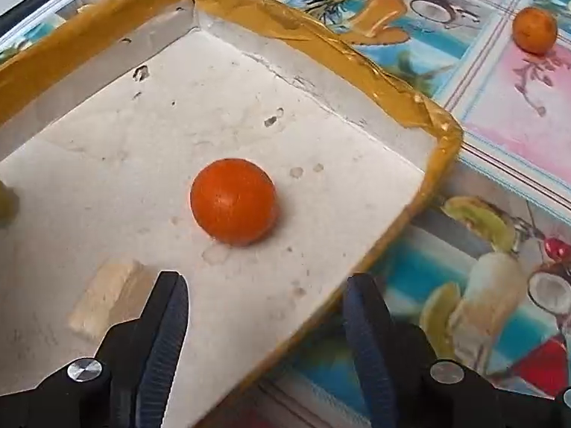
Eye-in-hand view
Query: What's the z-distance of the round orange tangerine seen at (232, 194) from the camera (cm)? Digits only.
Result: 17.5
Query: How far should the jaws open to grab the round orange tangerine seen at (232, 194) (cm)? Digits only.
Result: 3.4
